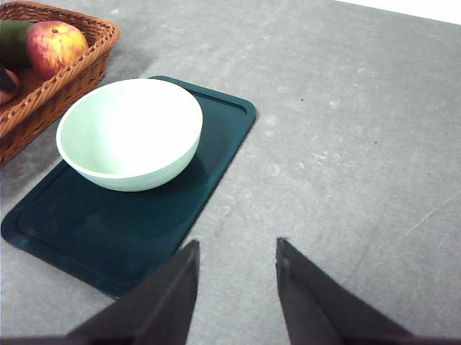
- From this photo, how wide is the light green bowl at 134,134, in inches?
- 5.0 inches
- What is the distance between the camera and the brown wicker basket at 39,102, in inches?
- 12.8 inches
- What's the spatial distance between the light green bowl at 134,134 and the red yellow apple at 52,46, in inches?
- 5.6 inches
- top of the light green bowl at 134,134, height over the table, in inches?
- 2.5 inches
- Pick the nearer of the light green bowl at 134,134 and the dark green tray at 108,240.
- The dark green tray
